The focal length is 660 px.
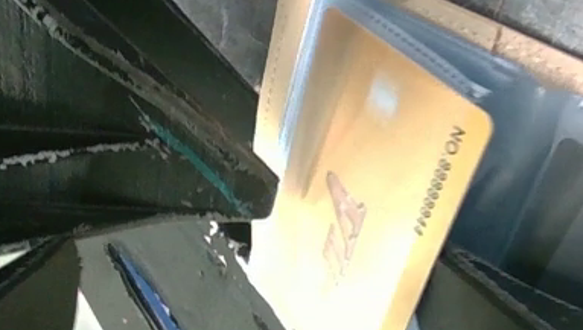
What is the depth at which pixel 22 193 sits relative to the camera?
145 millimetres

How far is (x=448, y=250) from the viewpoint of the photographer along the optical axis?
0.443 ft

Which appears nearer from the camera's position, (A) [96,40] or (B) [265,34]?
(A) [96,40]

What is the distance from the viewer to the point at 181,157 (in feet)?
0.481

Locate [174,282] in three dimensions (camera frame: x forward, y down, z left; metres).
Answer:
(0.250, 0.045, 0.045)

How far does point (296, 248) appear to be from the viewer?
17.5 centimetres

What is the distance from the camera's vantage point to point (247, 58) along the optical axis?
0.194 m

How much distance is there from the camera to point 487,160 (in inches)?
5.08

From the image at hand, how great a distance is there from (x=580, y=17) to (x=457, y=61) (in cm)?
2.3

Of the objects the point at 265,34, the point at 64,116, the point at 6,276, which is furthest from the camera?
the point at 265,34

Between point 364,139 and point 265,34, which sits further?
point 265,34

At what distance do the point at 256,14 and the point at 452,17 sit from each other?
0.065 meters

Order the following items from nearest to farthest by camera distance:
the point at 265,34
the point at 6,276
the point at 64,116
1. the point at 6,276
2. the point at 64,116
3. the point at 265,34

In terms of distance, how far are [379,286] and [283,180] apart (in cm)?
4.4

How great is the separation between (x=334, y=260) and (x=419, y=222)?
0.110ft

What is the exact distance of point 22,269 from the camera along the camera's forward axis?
115 millimetres

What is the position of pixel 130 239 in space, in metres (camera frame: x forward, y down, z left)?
(0.268, 0.031, 0.067)

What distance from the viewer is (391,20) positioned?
0.143m

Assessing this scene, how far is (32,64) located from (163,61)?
4.8 centimetres

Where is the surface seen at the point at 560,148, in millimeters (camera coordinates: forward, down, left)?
(129, -3, -51)

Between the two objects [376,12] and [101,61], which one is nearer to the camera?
[101,61]

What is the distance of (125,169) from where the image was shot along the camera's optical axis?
147 mm

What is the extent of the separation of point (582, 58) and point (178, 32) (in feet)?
0.312
